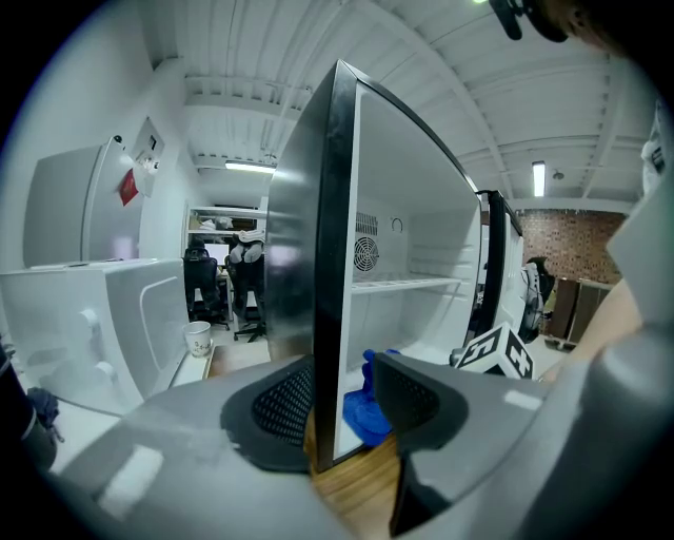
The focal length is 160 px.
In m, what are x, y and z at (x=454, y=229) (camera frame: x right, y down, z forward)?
(0.278, -0.114, 0.344)

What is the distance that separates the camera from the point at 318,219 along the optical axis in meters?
0.096

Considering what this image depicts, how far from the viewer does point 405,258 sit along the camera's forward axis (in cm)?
46.1

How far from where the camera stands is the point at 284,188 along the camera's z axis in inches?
5.65

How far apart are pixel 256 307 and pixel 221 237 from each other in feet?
6.843

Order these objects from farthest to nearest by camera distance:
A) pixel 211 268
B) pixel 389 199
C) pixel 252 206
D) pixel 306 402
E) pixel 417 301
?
pixel 252 206
pixel 211 268
pixel 417 301
pixel 389 199
pixel 306 402

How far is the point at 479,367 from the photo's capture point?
97 mm

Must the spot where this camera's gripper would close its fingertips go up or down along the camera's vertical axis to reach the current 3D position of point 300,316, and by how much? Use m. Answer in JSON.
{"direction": "up", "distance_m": 0.022}

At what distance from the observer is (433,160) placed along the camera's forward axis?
0.625ft

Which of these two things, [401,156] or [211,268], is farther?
[211,268]

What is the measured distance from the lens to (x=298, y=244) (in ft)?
0.379

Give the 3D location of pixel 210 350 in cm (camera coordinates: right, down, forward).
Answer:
(-36.6, 21.0, 33.7)

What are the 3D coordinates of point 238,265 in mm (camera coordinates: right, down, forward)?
(-960, -86, 1304)

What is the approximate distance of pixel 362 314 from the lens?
41.5cm

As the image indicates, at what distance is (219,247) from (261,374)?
306.0 centimetres

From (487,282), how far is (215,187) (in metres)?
4.426

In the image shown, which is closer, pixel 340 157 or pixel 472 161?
pixel 340 157

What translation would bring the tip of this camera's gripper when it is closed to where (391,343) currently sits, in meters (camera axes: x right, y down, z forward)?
(0.136, 0.153, 0.337)

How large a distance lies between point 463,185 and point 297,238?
1.065 ft

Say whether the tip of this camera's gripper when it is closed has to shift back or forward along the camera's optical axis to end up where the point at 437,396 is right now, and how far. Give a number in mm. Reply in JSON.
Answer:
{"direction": "back", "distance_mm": 64}

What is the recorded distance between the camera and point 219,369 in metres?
0.319

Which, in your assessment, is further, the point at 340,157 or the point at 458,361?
the point at 458,361

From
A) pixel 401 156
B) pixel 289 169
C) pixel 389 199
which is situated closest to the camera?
pixel 289 169

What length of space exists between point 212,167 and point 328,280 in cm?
388.6

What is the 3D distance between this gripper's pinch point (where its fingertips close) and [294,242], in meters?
0.092

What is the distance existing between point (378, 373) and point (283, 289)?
104mm

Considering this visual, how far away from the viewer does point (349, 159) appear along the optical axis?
0.319ft
